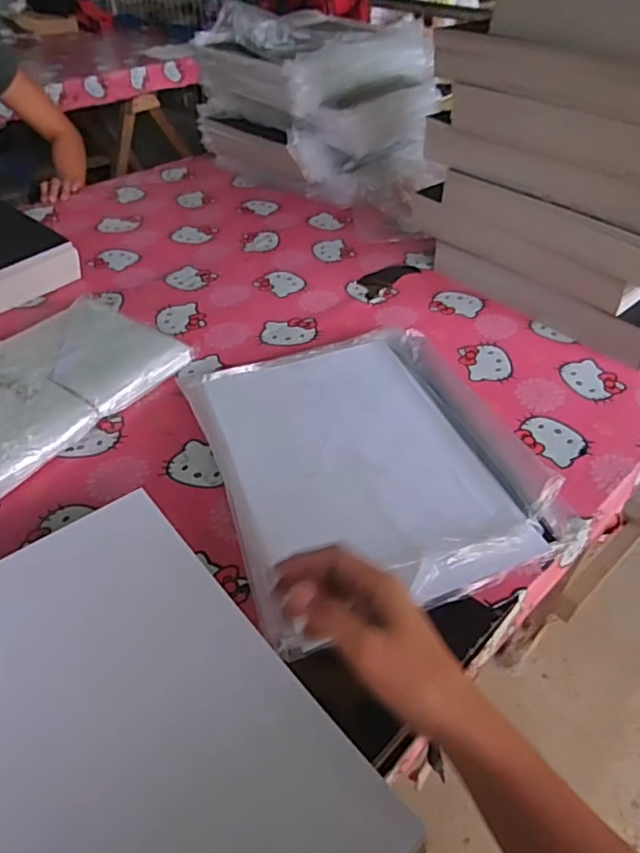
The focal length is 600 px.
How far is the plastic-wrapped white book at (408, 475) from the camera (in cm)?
67.2
